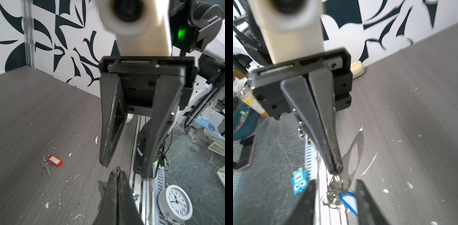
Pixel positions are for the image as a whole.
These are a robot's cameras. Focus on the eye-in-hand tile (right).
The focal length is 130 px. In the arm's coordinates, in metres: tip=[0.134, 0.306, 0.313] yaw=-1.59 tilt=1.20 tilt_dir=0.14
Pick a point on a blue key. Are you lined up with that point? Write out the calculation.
Blue key: at (349, 200)
Where the gripper would land if lowered vertically: (380, 214)
Gap right in the picture ~ 0.005 m (measured in the arm's xy plane; from this camera angle, the point appears left of the landing spot)
Gap up in the picture ~ -0.007 m (measured in the arm's xy plane; from this camera angle, the point appears above the landing spot)
Picture right, in the arm's axes = (cos(yaw), sin(yaw)) = (cos(-1.59), sin(-1.59)) = (-0.019, -1.000)
Picture up, in the arm's axes = (-sin(yaw), cos(yaw)) = (1.000, -0.019)
Move = gap right * picture right + gap up * picture up = 0.005 * (-0.019, -1.000) + (-0.007) * (1.000, -0.019) = (-0.007, -0.005) m
Goal = tip + move = (0.134, 0.306) + (-0.007, -0.005) = (0.127, 0.301) m
Length of the move = sqrt((-0.007)**2 + (-0.005)**2) = 0.009 m
Lined up (within 0.02 m)? 0.009 < 0.02, so yes
